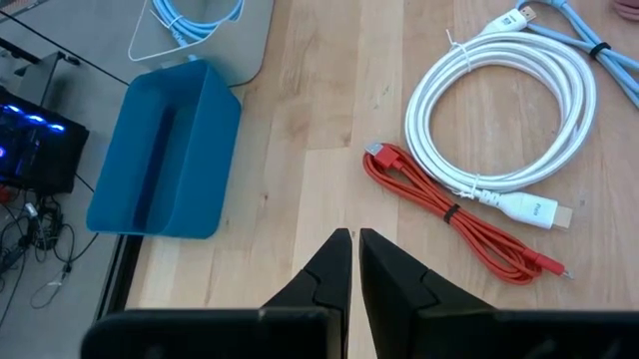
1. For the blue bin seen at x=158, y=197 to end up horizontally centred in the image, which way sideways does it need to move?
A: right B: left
A
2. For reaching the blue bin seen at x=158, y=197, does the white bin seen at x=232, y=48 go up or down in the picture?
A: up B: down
B
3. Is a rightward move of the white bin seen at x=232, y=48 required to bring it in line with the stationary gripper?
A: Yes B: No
A
